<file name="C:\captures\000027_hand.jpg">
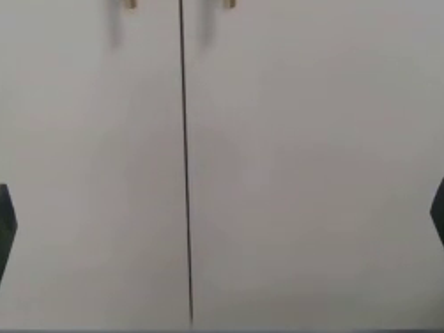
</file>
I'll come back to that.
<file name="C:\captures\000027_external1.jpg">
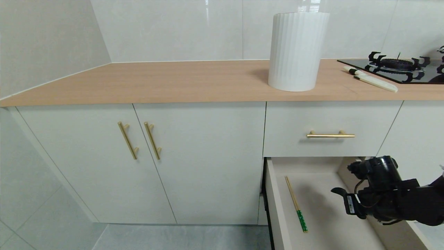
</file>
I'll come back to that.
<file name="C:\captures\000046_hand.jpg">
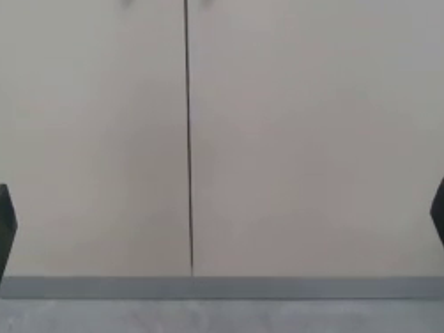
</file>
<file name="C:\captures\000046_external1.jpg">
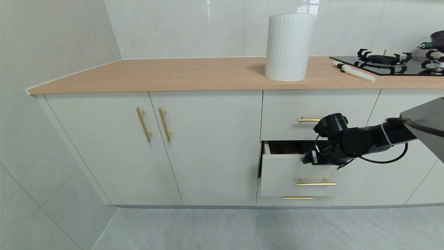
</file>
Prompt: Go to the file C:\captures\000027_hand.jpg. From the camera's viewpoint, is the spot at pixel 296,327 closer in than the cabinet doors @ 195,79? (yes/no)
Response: no

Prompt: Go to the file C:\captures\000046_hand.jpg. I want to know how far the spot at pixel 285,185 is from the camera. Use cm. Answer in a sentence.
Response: Its depth is about 77.2cm.

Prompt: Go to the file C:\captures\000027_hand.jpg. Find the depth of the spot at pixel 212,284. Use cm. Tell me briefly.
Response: Maybe 73.2cm.

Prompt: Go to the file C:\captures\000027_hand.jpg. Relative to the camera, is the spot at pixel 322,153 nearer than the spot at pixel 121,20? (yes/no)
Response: no

